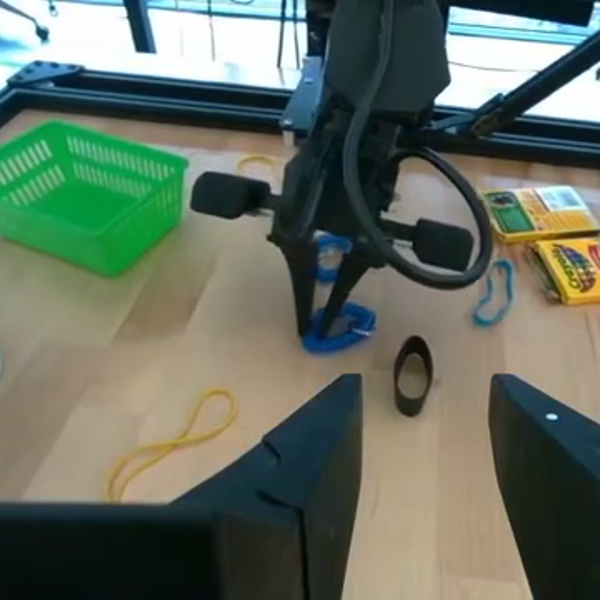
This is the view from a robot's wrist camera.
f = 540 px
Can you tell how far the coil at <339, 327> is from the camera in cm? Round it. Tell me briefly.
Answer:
The camera is 40 cm from the coil at <339, 327>.
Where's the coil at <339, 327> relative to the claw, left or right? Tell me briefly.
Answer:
Left.
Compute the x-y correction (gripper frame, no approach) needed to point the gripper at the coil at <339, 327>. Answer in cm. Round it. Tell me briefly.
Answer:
Go 4 cm to the left and 10 cm down.
